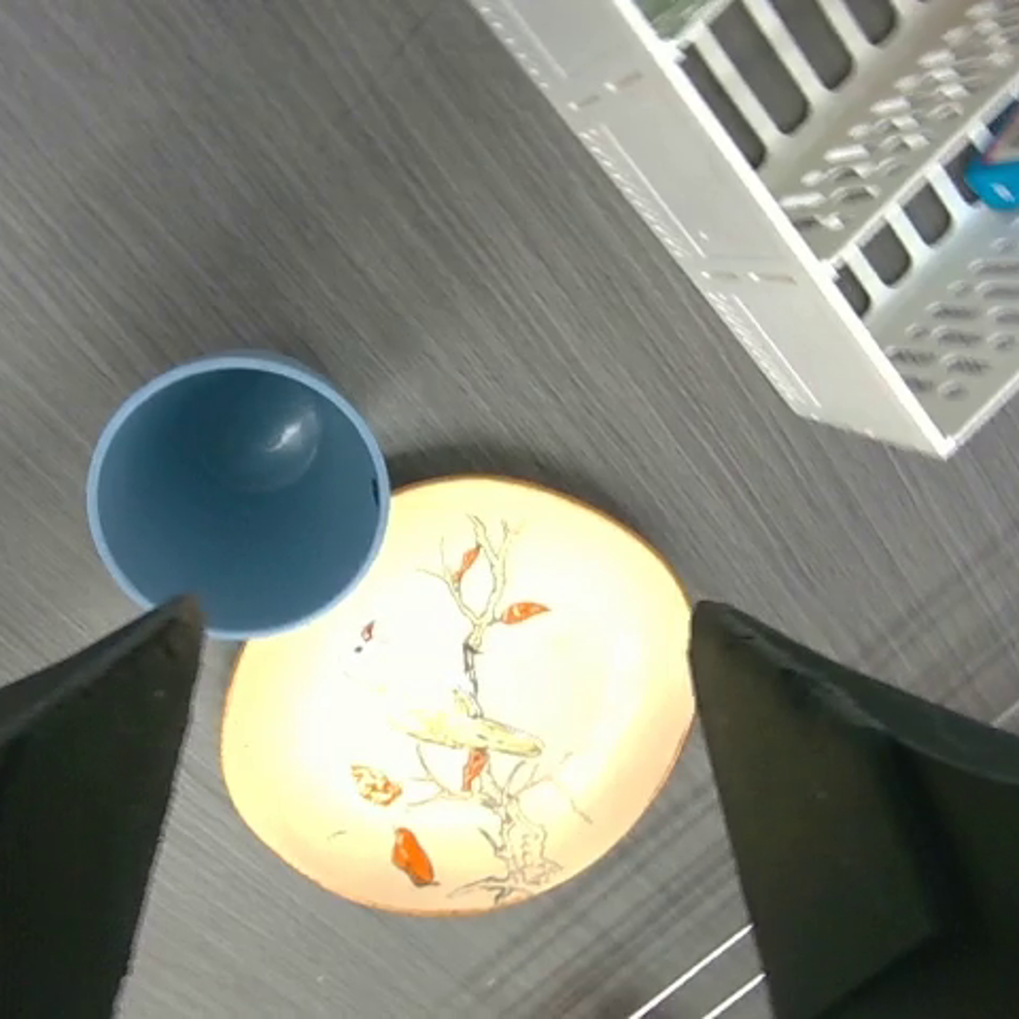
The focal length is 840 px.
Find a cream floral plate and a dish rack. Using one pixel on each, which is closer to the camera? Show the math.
Cream floral plate: at (440, 748), depth ≈ 36.5 cm
Dish rack: at (790, 139), depth ≈ 32.1 cm
Depths: 32.1 < 36.5
Answer: dish rack
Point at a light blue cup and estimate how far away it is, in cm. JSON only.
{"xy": [238, 493], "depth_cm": 31.7}
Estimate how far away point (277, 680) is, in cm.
33.0
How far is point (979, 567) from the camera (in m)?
0.409
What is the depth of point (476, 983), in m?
0.419
